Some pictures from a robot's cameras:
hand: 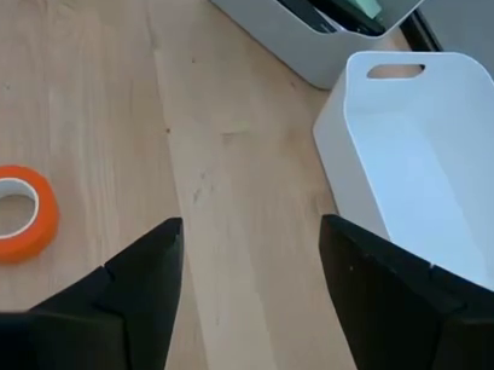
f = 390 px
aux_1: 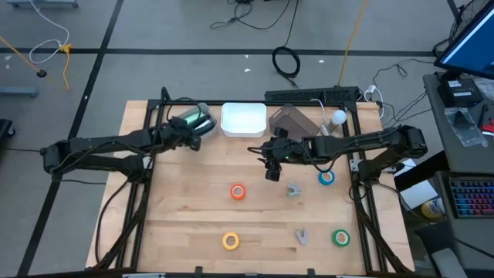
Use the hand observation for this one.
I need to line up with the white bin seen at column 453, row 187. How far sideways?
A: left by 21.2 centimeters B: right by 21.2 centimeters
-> B: right by 21.2 centimeters
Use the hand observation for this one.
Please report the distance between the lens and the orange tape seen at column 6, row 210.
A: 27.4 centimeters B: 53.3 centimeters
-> A: 27.4 centimeters
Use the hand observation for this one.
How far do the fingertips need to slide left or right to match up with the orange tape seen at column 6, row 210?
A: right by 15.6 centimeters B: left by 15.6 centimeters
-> B: left by 15.6 centimeters
